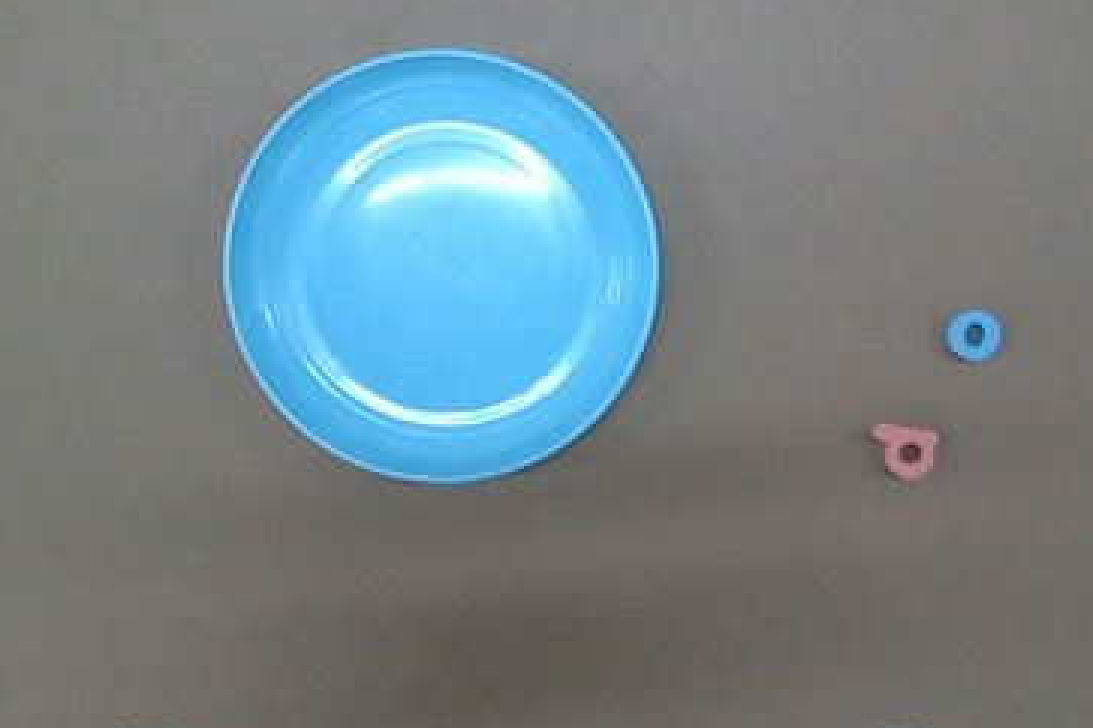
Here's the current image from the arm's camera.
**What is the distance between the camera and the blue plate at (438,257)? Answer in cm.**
roughly 54.9 cm

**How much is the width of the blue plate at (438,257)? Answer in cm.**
roughly 19.7 cm

